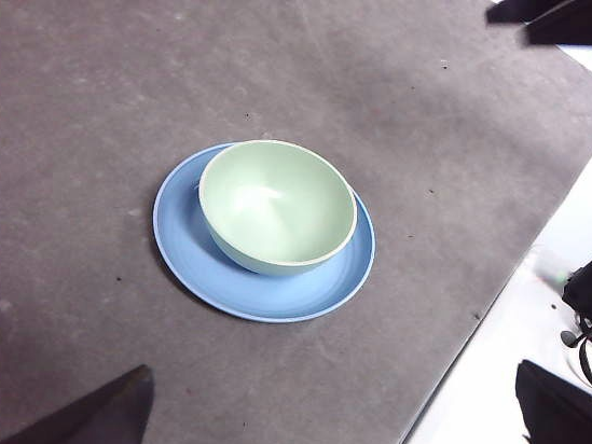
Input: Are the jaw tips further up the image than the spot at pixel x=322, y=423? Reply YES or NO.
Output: YES.
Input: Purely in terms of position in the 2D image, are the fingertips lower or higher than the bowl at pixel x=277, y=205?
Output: Lower.
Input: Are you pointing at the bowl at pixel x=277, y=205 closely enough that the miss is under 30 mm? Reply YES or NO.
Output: NO.
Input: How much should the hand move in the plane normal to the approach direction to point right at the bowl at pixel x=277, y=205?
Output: Left by 6 cm and down by 5 cm.
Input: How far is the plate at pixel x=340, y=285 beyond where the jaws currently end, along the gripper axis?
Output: 31 cm.
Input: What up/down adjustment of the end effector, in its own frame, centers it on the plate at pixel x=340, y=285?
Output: Down by 11 cm.
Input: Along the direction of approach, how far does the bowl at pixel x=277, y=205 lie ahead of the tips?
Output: 36 cm.
